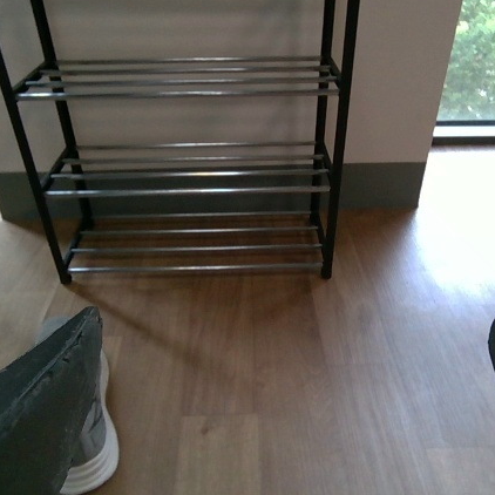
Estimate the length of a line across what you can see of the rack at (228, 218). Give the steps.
Physical size ~ 48.5 cm
Opposite edges: (6, 107), (348, 107)
Apparent size = 348 - 6 = 342 px
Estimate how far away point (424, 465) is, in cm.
58.3
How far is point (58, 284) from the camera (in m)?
0.850
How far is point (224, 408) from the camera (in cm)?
64.9
